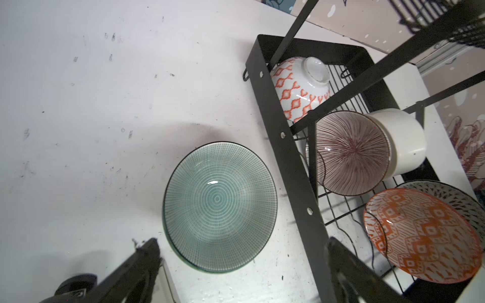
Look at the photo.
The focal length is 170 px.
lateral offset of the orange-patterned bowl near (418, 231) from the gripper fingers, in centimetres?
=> 27.3 centimetres to the right
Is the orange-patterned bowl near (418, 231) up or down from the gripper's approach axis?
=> down
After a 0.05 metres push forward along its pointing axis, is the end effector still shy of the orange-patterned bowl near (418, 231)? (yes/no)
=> yes
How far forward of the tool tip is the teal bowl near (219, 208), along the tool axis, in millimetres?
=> 91 millimetres
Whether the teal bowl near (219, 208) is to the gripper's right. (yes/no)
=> no
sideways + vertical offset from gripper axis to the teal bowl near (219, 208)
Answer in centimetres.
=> 2.4 centimetres to the left, then 6.5 centimetres down
